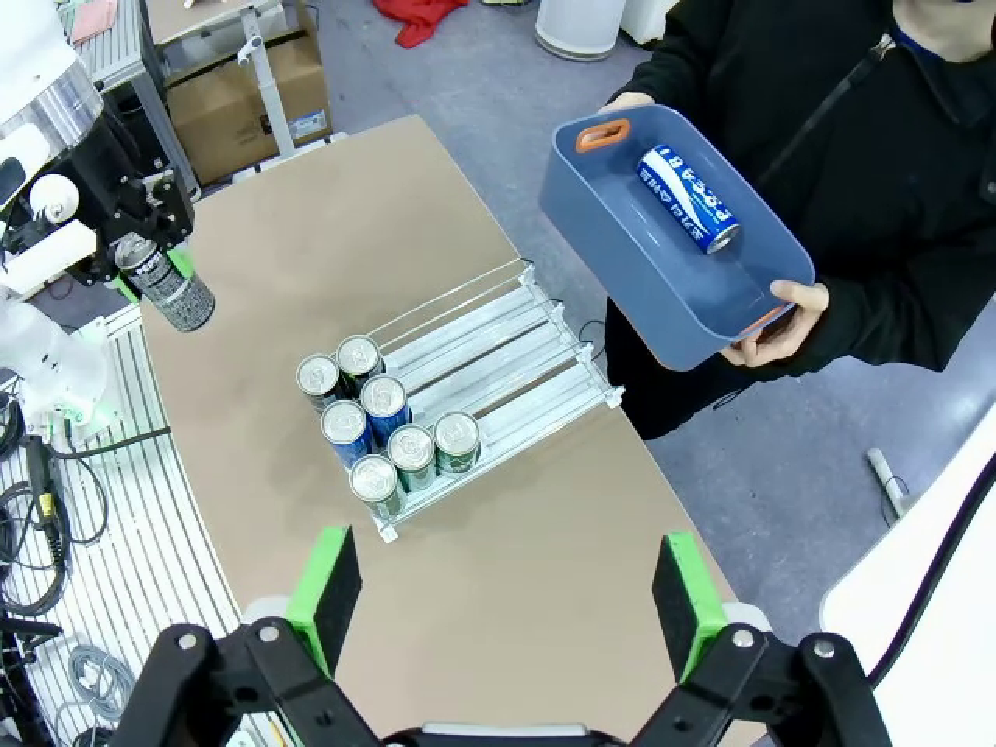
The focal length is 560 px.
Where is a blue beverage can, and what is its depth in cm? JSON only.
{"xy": [344, 419], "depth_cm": 60.4}
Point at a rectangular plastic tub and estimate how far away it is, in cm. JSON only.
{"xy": [613, 221], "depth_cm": 52.5}
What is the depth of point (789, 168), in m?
0.549
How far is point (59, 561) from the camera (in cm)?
73.2
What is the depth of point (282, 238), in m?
0.849
